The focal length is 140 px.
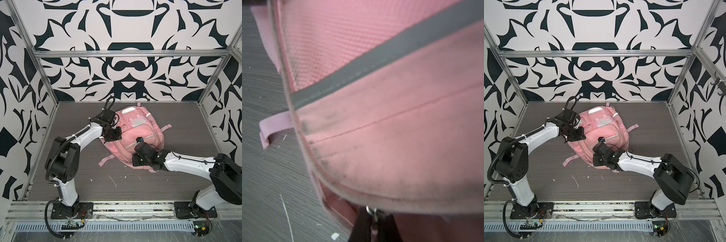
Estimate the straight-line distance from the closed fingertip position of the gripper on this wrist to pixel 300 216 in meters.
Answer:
0.145

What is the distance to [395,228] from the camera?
61 mm

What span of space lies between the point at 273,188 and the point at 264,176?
0.97 inches

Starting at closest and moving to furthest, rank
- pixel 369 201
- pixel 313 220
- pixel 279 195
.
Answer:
pixel 369 201 → pixel 313 220 → pixel 279 195

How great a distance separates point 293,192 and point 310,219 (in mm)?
41

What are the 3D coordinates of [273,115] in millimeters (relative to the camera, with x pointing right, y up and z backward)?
(-130, 7, -214)

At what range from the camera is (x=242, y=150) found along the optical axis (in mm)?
242

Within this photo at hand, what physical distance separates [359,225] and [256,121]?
23.9 cm

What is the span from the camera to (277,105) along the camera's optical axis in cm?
21.4

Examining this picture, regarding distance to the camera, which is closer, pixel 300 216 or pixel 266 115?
pixel 300 216

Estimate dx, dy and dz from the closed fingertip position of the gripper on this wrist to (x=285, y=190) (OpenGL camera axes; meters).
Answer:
(-0.114, -0.041, -0.106)

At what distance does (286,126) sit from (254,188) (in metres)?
0.111

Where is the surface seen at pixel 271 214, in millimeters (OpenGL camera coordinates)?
(-130, -126, -208)

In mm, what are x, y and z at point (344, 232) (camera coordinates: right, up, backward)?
(-21, -122, -160)

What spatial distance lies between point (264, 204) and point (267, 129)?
10.4cm

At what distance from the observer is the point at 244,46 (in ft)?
0.836

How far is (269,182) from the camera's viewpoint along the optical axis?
214 mm

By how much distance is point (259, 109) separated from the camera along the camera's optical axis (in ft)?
0.754

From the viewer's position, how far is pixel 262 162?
221 millimetres

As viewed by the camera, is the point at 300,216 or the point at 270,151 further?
the point at 270,151

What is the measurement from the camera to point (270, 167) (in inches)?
8.41

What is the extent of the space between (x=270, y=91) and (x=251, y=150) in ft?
0.311

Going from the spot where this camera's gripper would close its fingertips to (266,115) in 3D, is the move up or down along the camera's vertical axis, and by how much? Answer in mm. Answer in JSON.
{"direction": "up", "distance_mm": 58}

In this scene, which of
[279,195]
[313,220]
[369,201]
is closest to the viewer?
[369,201]

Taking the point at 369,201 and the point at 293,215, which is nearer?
the point at 369,201

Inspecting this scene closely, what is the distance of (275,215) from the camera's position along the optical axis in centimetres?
20.5
